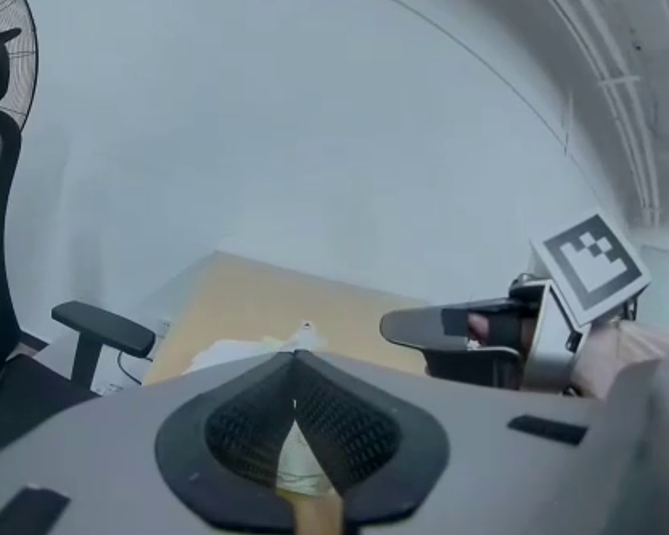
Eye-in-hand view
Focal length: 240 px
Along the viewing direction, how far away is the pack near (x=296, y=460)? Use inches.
6.0 inches.
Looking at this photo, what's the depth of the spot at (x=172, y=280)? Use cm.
76.9 centimeters.
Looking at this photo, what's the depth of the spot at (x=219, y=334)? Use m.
0.333 meters.
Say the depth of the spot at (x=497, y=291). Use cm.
142.5 centimeters.
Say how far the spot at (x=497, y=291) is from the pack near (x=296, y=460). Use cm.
164.6 centimeters.
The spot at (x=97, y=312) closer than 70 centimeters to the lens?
Yes.
